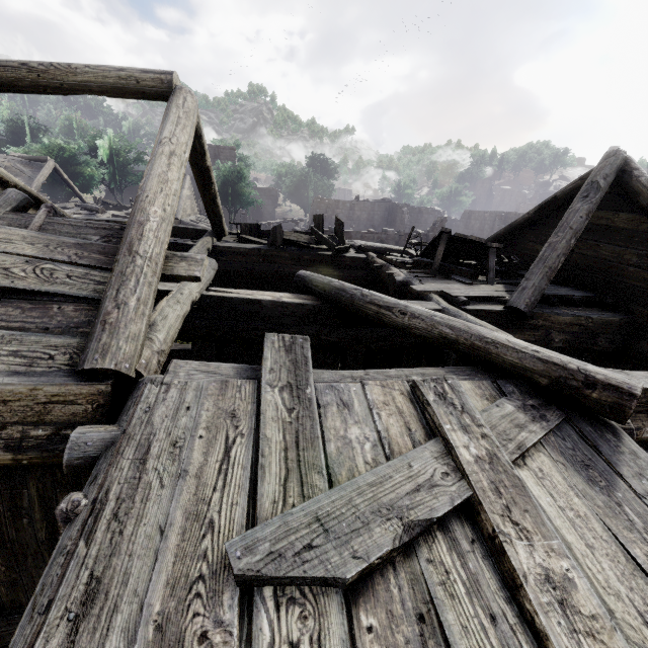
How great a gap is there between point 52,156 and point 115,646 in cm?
3913

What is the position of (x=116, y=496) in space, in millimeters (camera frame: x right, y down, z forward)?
(-1321, 1101, 2066)

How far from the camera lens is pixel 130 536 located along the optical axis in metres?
1.90

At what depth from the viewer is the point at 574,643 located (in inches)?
66.6

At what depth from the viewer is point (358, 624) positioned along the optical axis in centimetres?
171

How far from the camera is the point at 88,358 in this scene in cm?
276

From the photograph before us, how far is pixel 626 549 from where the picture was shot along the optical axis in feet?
7.29

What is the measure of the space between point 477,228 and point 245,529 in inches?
1823

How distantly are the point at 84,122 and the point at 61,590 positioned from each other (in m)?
65.6

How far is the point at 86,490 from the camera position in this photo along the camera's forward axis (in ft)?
7.03

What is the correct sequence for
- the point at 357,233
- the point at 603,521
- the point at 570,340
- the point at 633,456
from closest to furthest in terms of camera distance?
the point at 603,521, the point at 633,456, the point at 570,340, the point at 357,233

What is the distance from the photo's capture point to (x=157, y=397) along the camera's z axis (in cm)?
275

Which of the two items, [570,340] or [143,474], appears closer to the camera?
[143,474]

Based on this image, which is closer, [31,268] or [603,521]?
[603,521]

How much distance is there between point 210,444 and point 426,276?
666 centimetres

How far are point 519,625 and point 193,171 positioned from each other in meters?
8.46

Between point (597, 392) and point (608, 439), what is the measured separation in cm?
44

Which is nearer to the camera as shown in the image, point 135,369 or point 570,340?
point 135,369

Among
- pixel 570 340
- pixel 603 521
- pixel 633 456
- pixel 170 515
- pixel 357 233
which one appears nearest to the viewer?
pixel 170 515

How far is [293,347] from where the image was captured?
3361 millimetres

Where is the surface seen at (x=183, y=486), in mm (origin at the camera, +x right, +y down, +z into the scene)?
(-935, 1083, 2160)

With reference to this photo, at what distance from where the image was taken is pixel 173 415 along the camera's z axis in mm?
2619

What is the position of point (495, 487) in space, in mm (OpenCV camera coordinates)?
(1248, 1189, 2355)
